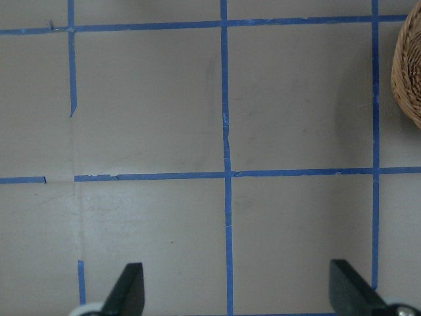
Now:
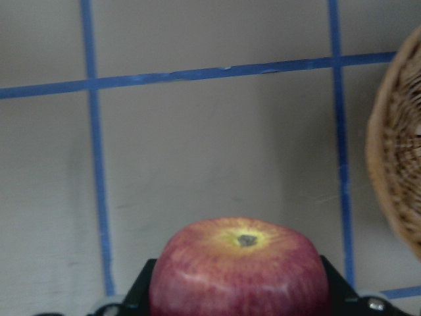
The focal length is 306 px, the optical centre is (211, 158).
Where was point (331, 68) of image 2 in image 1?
[370, 23]
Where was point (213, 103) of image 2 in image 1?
[297, 39]
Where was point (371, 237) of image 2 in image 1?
[390, 130]
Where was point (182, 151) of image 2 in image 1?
[276, 68]
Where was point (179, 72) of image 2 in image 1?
[278, 19]
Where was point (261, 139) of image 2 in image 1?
[325, 64]
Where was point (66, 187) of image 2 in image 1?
[204, 86]
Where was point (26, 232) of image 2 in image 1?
[178, 111]
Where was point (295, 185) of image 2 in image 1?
[344, 94]
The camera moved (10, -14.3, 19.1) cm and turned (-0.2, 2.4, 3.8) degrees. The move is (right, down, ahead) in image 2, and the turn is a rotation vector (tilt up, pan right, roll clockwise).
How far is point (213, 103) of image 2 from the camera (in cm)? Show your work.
In image 1: (297, 39)
Lens distortion: small
Corrected for the turn = (297, 39) rotated by (0.2, -2.4, -3.8) degrees = (275, 34)
Parallax in y = 34 - 103 = -69 px
Pixels from centre = 34 - 158 = -124 px
Depth = (focal length * move down - pixels from centre * move ahead) / parallax = (306 * (-14.3) - (-124) * 19.1) / (-69) = (-4375.8 - (-2368.4)) / (-69) = -2007.4 / (-69) = 29.1 cm
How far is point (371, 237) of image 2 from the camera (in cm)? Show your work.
In image 1: (390, 130)
Lens distortion: small
Corrected for the turn = (390, 130) rotated by (0.2, -2.4, -3.8) degrees = (371, 118)
Parallax in y = 118 - 237 = -119 px
Pixels from centre = 118 - 158 = -40 px
Depth = (focal length * move down - pixels from centre * move ahead) / parallax = (306 * (-14.3) - (-40) * 19.1) / (-119) = (-4375.8 - (-764)) / (-119) = -3611.8 / (-119) = 30.4 cm
